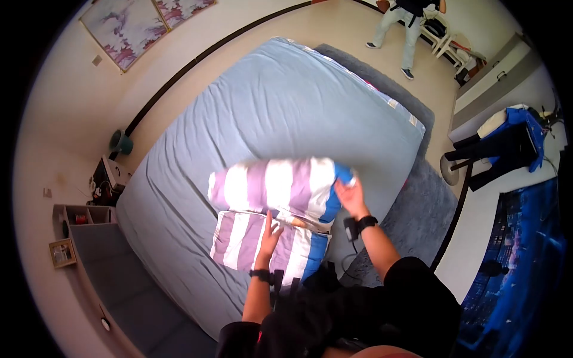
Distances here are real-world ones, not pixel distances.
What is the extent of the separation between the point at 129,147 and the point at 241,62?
1.561 meters

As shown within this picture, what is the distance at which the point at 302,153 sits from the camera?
993mm

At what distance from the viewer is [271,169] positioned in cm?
61.1

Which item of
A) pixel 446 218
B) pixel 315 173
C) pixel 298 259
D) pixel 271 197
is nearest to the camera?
pixel 315 173

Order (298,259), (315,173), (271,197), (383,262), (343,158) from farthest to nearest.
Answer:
(343,158) → (298,259) → (271,197) → (315,173) → (383,262)

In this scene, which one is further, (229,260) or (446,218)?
(446,218)

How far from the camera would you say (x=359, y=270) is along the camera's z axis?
133.0cm

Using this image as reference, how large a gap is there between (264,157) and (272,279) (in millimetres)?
654

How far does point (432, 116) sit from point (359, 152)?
156.9 centimetres

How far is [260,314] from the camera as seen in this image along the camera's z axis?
366 millimetres

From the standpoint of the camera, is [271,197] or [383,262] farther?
[271,197]

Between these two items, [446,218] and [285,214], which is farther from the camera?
[446,218]

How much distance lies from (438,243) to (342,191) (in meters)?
1.549

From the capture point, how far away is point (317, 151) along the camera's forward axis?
976 millimetres

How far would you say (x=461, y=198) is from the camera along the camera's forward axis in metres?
1.348

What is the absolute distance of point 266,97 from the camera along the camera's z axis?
105.7 cm

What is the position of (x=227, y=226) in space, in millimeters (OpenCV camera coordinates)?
(-305, 164, 815)

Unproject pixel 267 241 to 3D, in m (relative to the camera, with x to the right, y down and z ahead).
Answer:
(-0.077, 0.155, 0.561)

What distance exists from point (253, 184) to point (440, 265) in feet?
5.770

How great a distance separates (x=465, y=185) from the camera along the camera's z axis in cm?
135.7

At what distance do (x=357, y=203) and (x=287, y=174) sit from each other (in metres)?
0.245

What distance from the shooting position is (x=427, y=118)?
5.131 ft

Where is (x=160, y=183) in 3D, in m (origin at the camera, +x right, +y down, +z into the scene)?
(-0.818, -0.054, 0.930)
